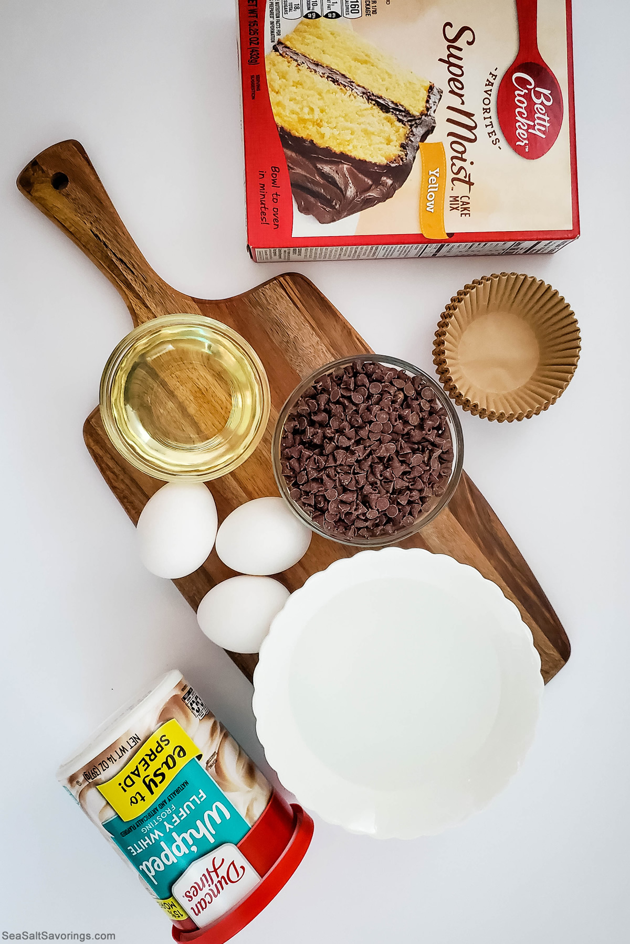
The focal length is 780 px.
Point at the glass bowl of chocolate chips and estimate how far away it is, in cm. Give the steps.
Pixel: (366, 450)
Endpoints: (308, 524), (427, 375)
Apparent size = √((427 − 308)² + (524 − 375)²) = 191 px
True size ≈ 10.9 cm
Depth = focal length × true size / apparent size = 780 × 10.9 / 191 = 44.5 cm
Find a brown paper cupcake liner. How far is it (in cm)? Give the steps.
Pixel: (505, 347)
Endpoints: (470, 411), (541, 281)
Apparent size = √((541 − 470)² + (411 − 281)²) = 148 px
True size ≈ 9.5 cm
Depth = focal length × true size / apparent size = 780 × 9.5 / 148 = 50.1 cm
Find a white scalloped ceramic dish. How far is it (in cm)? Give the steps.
Pixel: (398, 692)
Endpoints: (318, 814), (474, 570)
Apparent size = √((474 − 318)² + (814 − 570)²) = 290 px
True size ≈ 17.3 cm
Depth = focal length × true size / apparent size = 780 × 17.3 / 290 = 46.5 cm
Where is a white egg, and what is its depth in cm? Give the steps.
Pixel: (262, 537)
Endpoints: (216, 543), (310, 532)
Apparent size = √((310 − 216)² + (543 − 532)²) = 95 px
True size ≈ 5.4 cm
Depth = focal length × true size / apparent size = 780 × 5.4 / 95 = 44.3 cm
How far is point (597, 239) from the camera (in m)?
0.517
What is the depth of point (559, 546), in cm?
51.9
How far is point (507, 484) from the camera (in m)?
0.515
